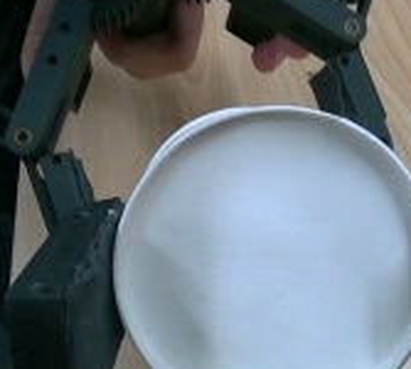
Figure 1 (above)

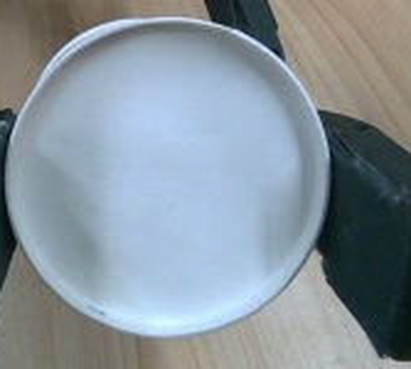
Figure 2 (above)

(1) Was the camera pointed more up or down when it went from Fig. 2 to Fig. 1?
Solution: up
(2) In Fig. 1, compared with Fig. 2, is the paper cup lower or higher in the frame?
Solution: lower
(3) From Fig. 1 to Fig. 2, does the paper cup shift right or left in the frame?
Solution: left
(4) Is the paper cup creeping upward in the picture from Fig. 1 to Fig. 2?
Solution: yes
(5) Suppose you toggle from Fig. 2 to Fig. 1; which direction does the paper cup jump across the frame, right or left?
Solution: right
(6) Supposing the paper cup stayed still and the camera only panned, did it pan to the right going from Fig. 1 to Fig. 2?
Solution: yes
